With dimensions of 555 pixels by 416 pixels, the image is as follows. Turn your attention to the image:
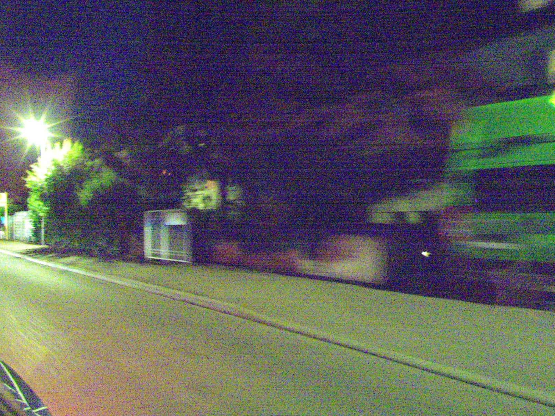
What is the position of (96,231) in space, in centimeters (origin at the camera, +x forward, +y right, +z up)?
(1404, -721, -91)

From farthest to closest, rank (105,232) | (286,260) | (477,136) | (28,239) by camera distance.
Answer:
(28,239), (105,232), (286,260), (477,136)

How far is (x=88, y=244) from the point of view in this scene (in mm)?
14651

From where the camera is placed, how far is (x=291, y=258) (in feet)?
27.1

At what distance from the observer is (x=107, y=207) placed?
13379 mm

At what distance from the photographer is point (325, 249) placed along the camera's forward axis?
758 cm

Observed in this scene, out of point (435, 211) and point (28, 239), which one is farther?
point (28, 239)

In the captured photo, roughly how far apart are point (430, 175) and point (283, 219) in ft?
12.0

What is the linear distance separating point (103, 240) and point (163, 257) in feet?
14.5

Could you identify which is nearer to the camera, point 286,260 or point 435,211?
point 286,260

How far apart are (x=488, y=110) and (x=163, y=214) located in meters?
8.90

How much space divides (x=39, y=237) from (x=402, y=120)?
21.1m

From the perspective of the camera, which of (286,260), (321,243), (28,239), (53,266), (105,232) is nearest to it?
(321,243)

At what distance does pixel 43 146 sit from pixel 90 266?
38.7 feet

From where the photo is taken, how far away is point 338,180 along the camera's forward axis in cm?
717

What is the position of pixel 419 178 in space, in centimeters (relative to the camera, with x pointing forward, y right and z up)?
(839, 349, 70)

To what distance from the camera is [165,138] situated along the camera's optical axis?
11674 mm

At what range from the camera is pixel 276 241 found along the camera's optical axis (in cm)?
845

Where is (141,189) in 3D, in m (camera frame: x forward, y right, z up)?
(12.22, -4.74, 0.62)

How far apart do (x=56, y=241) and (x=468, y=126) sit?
62.3 ft

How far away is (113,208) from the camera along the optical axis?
12921mm

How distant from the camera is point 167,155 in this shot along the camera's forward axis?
1202 centimetres

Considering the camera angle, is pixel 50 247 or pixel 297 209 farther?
pixel 50 247
